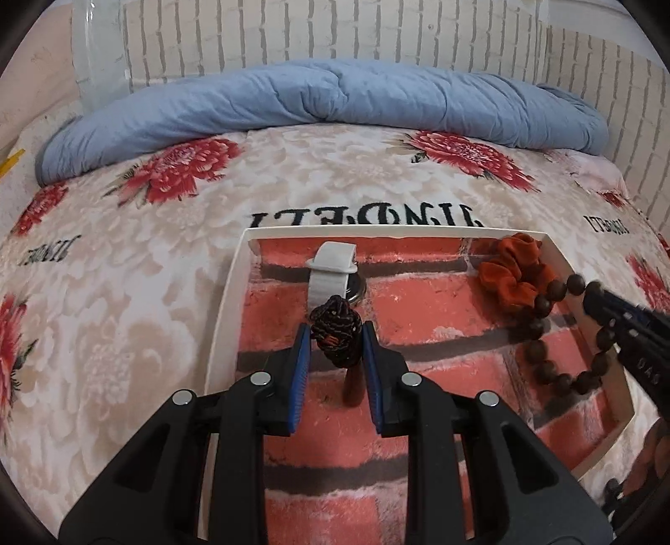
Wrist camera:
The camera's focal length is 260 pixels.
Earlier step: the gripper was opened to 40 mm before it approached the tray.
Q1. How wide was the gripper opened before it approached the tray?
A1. The gripper was opened to 40 mm.

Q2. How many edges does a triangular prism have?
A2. A triangular prism has nine edges.

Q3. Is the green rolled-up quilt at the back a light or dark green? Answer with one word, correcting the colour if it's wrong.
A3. Blue

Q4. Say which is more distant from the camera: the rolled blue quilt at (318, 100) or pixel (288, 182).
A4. the rolled blue quilt at (318, 100)

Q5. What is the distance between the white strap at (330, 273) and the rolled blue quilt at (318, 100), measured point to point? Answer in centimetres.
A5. 48.3cm

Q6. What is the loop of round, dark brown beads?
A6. A beaded bracelet

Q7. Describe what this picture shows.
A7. A black two-fingered gripper holds a dark knotted object over a white-edged tray with a red brick pattern, which also holds a white strap, an orange scrunchie and a loop of brown beads, all on a flowered bedspread with a rolled blue quilt behind.

